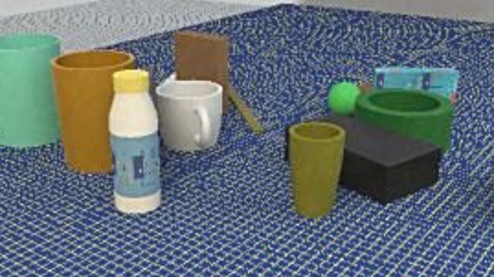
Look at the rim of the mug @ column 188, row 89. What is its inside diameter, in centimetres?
6.7 centimetres

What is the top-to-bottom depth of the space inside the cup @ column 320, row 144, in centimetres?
6.7 centimetres

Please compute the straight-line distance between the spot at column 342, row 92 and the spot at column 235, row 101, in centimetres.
14.7 centimetres

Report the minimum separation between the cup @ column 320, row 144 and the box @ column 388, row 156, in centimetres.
3.4 centimetres

